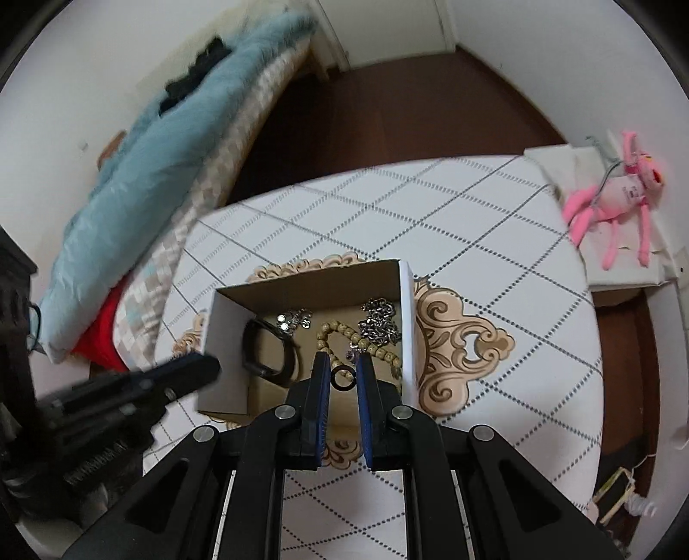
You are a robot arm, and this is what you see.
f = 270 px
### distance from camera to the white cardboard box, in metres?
0.159 meters.

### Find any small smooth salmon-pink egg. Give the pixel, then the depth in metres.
No small smooth salmon-pink egg visible.

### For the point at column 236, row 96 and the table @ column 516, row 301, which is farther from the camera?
The point at column 236, row 96.

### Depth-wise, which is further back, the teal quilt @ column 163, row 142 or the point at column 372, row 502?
The teal quilt @ column 163, row 142.

